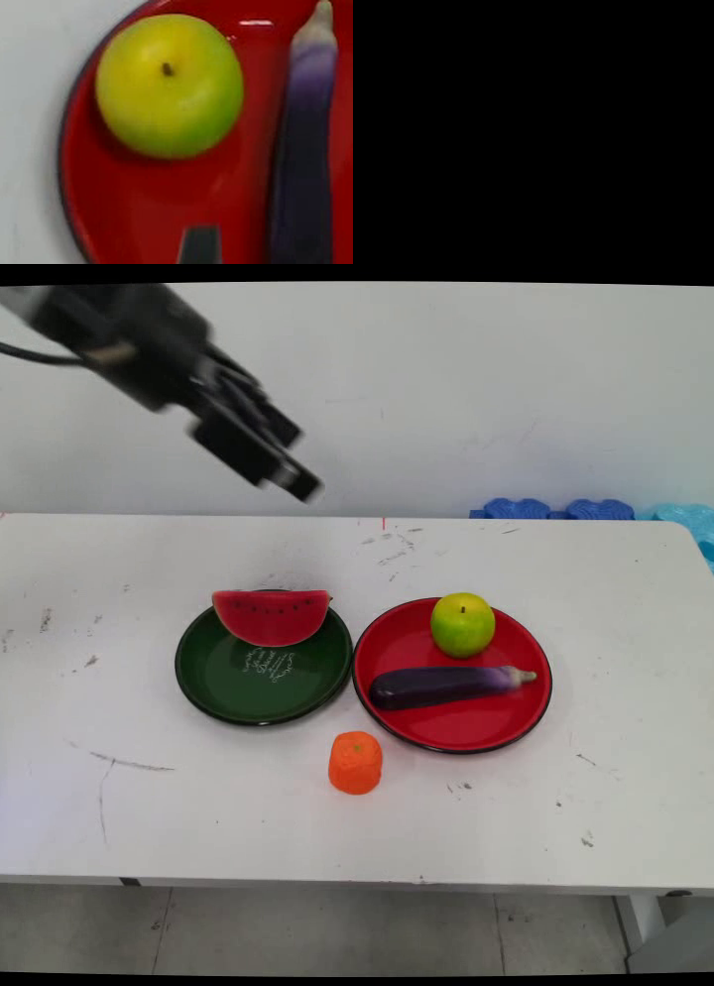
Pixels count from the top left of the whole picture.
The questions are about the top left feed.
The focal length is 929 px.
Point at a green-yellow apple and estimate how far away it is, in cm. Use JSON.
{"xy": [168, 87], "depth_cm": 50.5}
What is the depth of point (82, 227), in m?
0.506
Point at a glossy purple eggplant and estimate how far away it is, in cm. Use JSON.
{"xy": [301, 181], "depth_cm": 50.8}
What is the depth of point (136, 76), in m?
0.507
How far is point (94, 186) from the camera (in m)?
0.533
